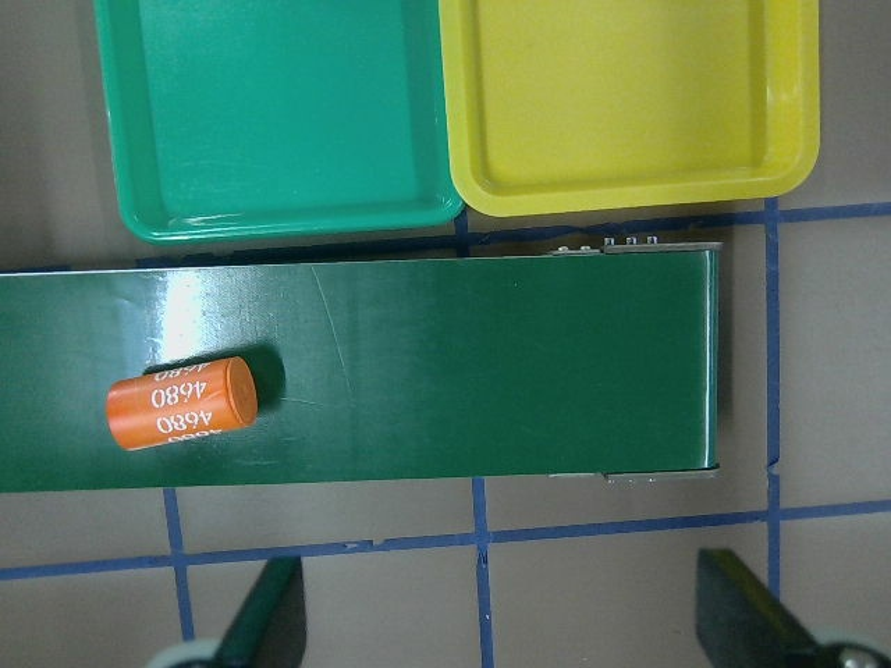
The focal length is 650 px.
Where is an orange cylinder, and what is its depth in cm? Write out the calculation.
Location: (190, 402)
Edge pixels: (107, 420), (254, 388)
Apparent size = sqrt((254 - 107)^2 + (420 - 388)^2) = 150 px
Physical size ≈ 9.4 cm
Distance = focal length * physical size / apparent size = 650 * 9.4 / 150 = 40.7 cm
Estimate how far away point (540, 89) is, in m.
0.48
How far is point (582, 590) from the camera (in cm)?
53.4
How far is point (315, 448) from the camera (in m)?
0.44
